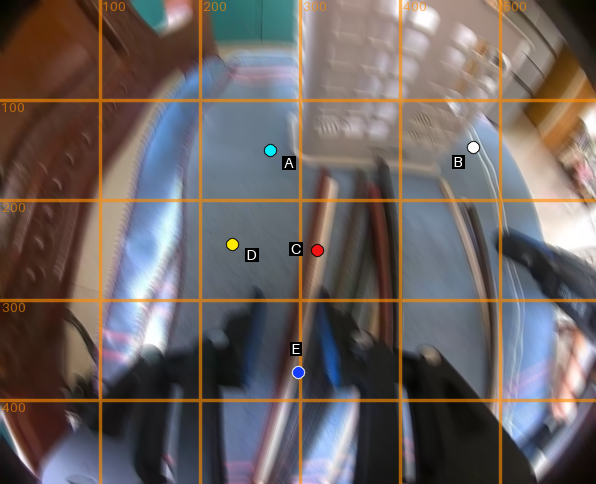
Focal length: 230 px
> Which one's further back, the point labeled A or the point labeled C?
The point labeled A
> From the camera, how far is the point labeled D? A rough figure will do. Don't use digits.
Sixteen centimetres
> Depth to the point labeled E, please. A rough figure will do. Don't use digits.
Twelve centimetres
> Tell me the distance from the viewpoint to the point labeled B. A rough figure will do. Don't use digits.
Twenty-two centimetres
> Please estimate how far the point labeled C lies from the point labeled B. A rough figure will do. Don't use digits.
Twenty-eight centimetres
